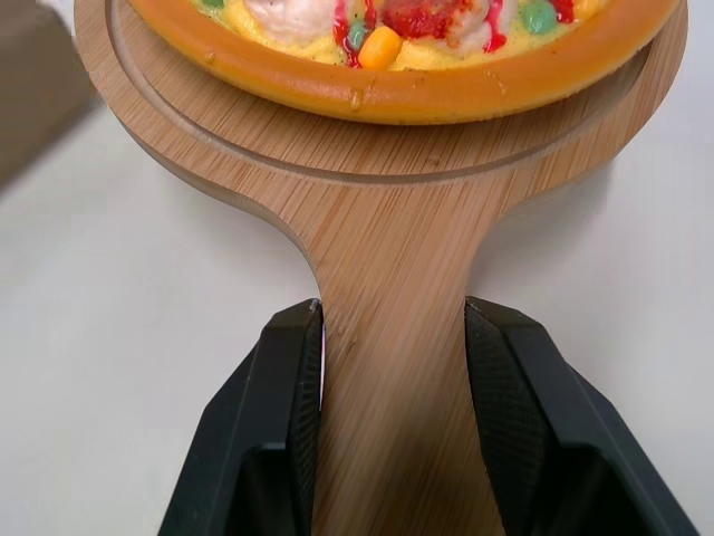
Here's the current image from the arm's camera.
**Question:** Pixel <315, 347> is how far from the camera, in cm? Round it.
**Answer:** 8 cm

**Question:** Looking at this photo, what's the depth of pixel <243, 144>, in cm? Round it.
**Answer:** 11 cm

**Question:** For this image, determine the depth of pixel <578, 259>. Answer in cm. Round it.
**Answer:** 15 cm

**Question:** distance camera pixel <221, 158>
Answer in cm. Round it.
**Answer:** 11 cm

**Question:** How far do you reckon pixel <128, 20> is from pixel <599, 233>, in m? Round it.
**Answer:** 0.17 m

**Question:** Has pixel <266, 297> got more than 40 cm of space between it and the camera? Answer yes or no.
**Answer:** no

